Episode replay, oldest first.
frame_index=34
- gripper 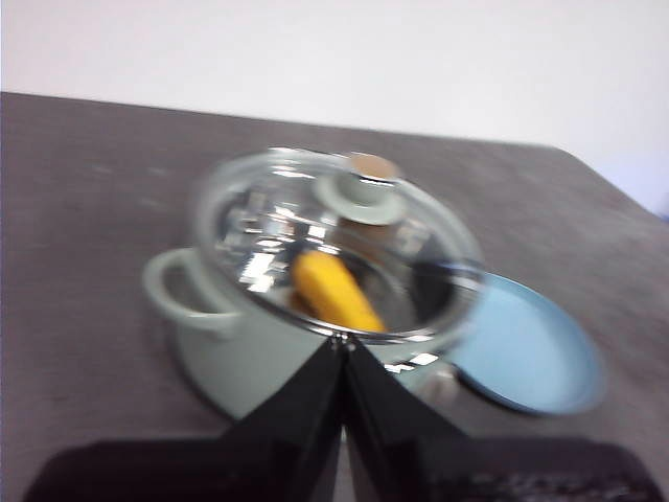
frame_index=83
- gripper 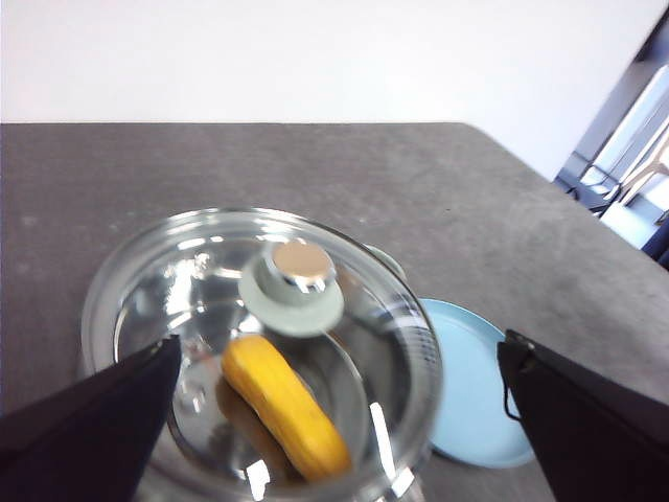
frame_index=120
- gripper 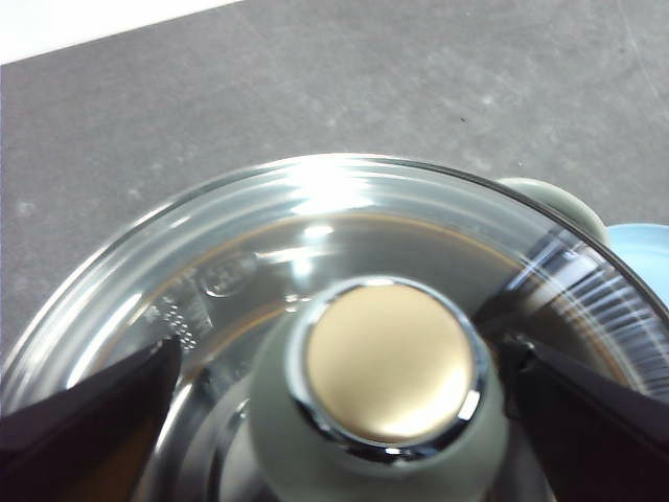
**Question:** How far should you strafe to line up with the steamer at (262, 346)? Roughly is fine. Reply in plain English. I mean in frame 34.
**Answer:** I'd say 2 inches to the left.

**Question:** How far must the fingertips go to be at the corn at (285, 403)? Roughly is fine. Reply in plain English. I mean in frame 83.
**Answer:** I'd put it at 9 inches.

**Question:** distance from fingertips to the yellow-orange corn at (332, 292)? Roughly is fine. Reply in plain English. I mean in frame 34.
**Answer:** About 11 inches from the yellow-orange corn at (332, 292).

